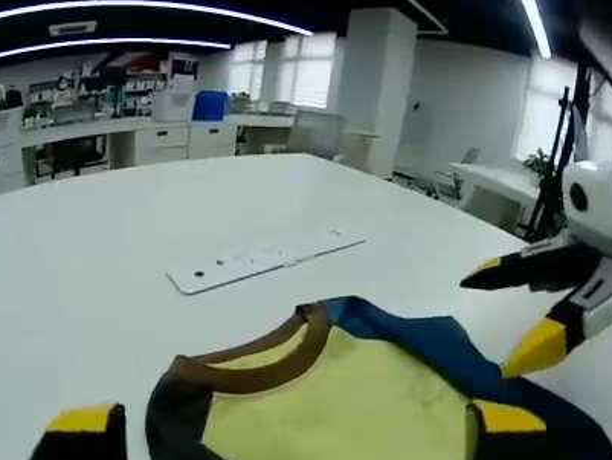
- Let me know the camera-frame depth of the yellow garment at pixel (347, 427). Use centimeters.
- Roughly 19 cm from the viewpoint.
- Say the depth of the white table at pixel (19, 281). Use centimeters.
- I'd estimate 27 cm.
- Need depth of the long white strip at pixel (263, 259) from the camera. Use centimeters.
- Approximately 40 cm.
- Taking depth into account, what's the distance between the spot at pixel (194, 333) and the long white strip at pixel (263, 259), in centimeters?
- Around 16 cm, point to point.
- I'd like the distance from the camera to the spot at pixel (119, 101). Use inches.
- Roughly 180 in from the viewpoint.
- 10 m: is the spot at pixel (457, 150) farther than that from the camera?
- no
